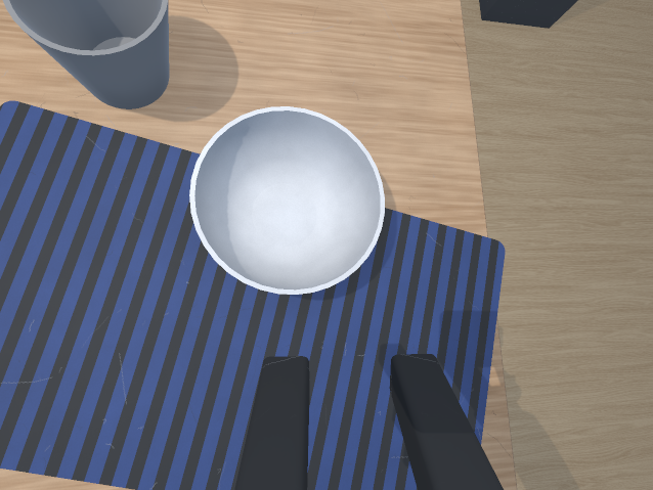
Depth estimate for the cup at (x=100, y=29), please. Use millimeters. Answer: 289 millimeters
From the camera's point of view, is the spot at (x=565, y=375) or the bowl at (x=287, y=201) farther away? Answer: The spot at (x=565, y=375)
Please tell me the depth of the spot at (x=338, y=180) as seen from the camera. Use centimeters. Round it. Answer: 30 centimeters
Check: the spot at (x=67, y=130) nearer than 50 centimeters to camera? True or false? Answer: True
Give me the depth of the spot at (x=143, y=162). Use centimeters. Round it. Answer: 29 centimeters
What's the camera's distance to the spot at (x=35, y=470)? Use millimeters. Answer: 243 millimeters
